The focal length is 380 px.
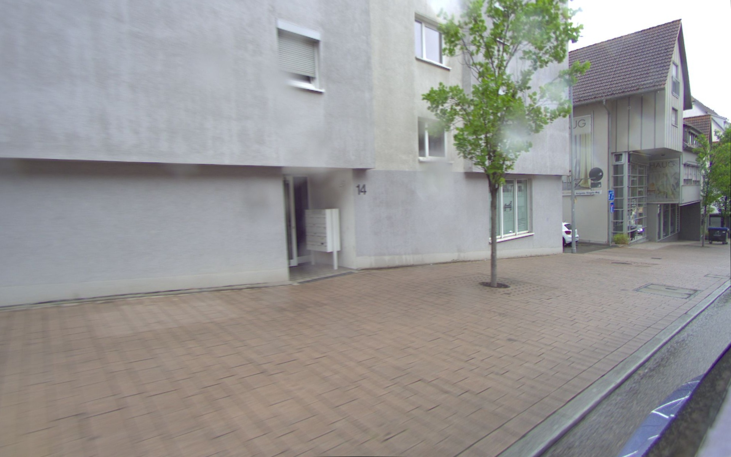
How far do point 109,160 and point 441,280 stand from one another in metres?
6.41

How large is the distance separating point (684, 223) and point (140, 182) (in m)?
42.6

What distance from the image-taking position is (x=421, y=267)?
9.90 m

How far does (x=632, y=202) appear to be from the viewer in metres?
30.2

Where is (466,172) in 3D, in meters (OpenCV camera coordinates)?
(3.41, -1.58, 12.10)

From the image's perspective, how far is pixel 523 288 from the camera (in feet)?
25.1

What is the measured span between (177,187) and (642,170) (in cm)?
2945

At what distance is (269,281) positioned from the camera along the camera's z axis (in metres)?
7.57

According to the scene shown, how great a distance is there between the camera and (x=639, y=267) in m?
12.3

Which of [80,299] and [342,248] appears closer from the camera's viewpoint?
[80,299]

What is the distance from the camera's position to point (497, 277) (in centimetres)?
883

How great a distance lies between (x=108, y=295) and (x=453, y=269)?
24.3ft

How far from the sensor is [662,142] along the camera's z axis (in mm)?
22529

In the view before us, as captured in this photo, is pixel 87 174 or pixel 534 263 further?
pixel 534 263

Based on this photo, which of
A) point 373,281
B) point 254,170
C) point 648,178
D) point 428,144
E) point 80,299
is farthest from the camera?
point 648,178

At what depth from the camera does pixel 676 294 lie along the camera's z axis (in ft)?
25.6

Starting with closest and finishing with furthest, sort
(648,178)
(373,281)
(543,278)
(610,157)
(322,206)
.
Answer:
(373,281), (543,278), (322,206), (610,157), (648,178)

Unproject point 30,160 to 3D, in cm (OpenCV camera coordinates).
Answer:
(-454, -84, 520)

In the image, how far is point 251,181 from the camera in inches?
289

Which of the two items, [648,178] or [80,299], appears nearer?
[80,299]

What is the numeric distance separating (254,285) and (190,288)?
115 cm

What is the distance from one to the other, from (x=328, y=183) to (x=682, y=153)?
29.2 metres

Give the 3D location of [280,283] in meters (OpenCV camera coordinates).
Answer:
(-1.62, 1.15, 7.66)
